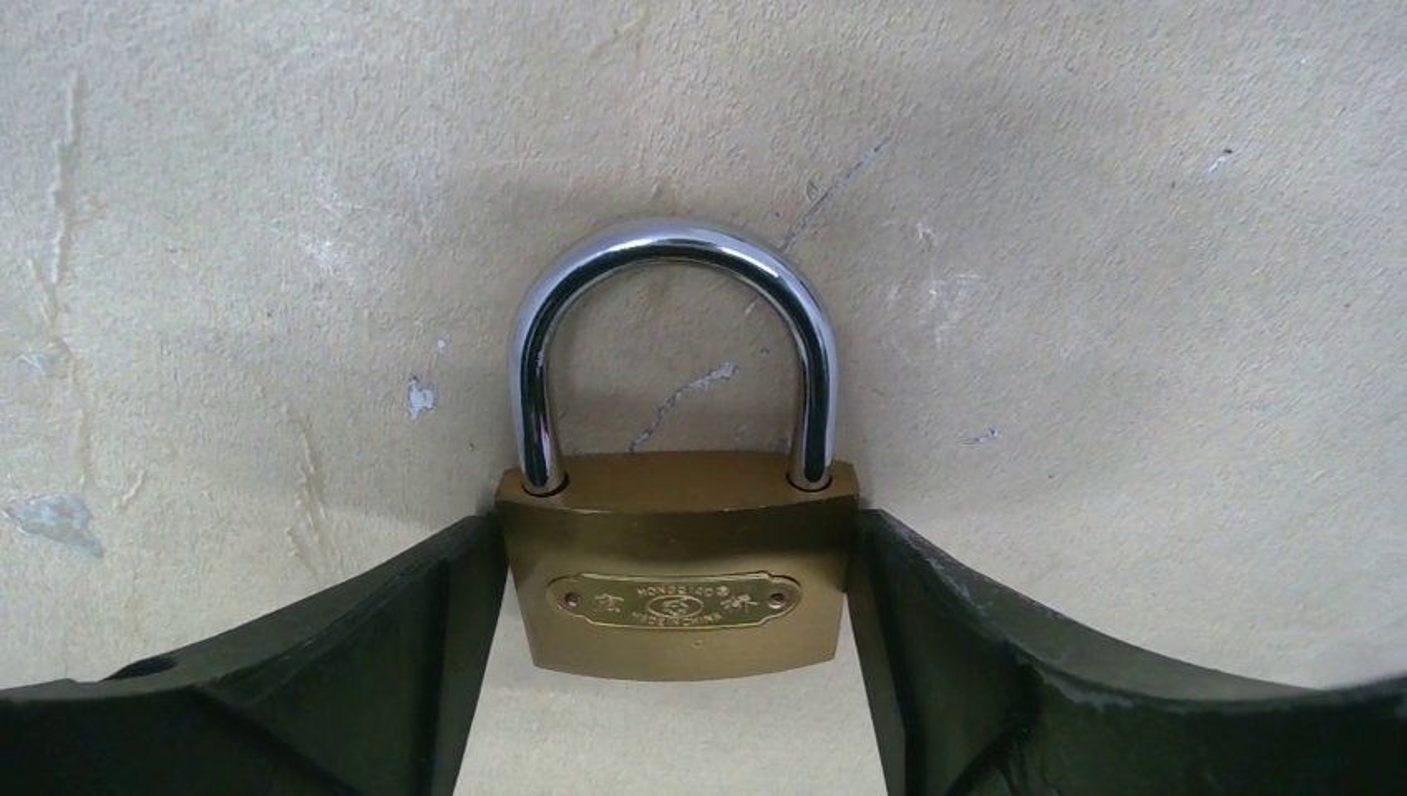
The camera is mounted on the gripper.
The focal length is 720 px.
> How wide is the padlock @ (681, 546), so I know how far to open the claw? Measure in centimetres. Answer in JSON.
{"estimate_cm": 5.7}
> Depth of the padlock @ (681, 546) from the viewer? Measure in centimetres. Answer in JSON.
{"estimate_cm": 13.4}
